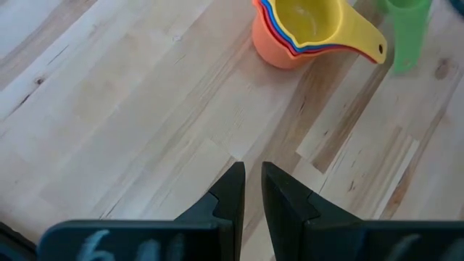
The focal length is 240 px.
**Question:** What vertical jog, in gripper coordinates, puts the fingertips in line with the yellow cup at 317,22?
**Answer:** Up 8.1 centimetres.

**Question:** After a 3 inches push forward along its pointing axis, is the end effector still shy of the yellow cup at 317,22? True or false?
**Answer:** True.

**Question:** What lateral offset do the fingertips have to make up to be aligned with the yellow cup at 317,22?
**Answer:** Right 7.8 centimetres.

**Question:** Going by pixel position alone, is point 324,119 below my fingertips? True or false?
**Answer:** False.

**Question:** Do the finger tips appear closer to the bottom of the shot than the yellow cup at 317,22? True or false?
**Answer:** True.

